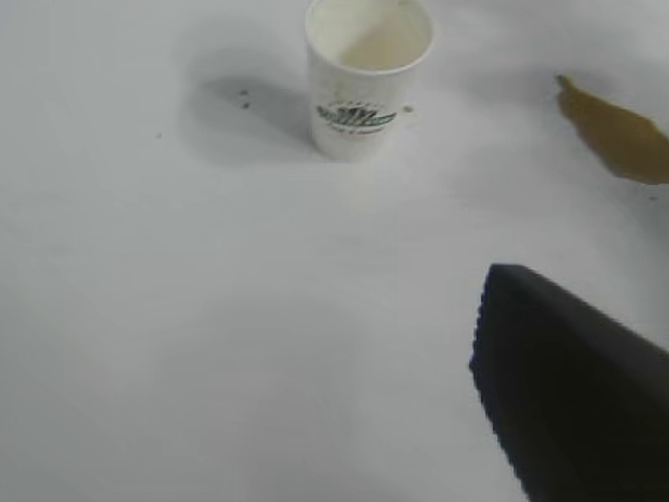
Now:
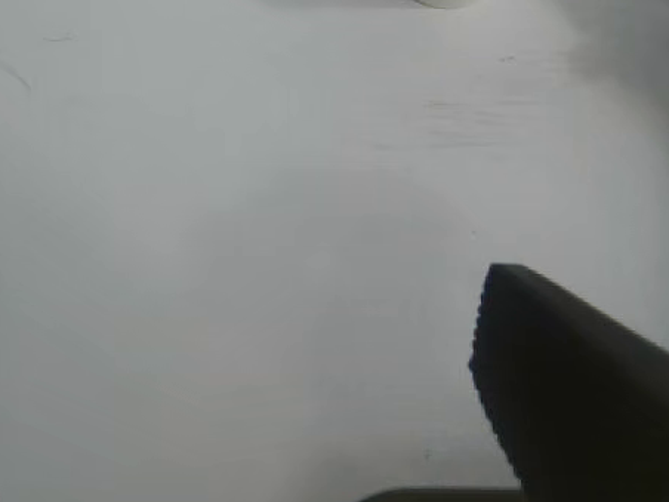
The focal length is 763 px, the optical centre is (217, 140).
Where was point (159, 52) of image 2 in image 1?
[122, 205]
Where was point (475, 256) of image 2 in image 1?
[372, 367]
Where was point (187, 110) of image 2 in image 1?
[144, 253]
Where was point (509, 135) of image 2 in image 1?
[399, 266]
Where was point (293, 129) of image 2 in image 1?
[229, 266]
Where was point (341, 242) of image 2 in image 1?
[266, 358]
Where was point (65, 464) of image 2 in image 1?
out of view
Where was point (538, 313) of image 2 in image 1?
on the gripper
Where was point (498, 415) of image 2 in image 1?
on the gripper
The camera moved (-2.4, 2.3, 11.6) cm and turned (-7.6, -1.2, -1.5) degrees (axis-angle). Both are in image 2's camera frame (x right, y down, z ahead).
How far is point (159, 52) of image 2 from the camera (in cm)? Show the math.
In image 1: (122, 205)
Lens distortion: small
Without the rotation = (122, 205) rotated by (7.6, 1.2, 1.5) degrees = (138, 101)
Shift in y = 101 - 52 = 49 px
Pixels from centre = 101 - 140 = -39 px
Depth = (focal length × move down - pixels from centre × move ahead) / shift = (763 × 2.3 - (-39) × 11.6) / 49 = (1754.9 - (-452.4)) / 49 = 2207.3 / 49 = 45.0 cm
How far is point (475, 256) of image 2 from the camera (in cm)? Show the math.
In image 1: (372, 367)
Lens distortion: small
Without the rotation = (372, 367) rotated by (7.6, 1.2, 1.5) degrees = (379, 265)
Shift in x = 379 - 475 = -96 px
Pixels from centre = 379 - 217 = 162 px
Depth = (focal length × move right - pixels from centre × move ahead) / shift = (763 × (-2.4) - 162 × 11.6) / (-96) = (-1831.2 - 1879.2) / (-96) = -3710.4 / (-96) = 38.6 cm
